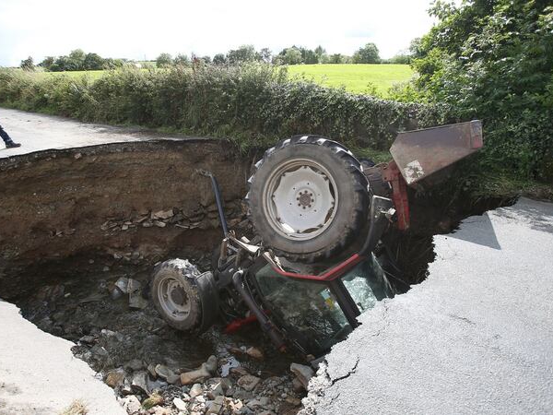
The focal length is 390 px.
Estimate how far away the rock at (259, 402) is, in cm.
452.0
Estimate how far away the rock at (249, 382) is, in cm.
497.3
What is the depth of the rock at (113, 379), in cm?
516.4
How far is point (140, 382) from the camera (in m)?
5.117
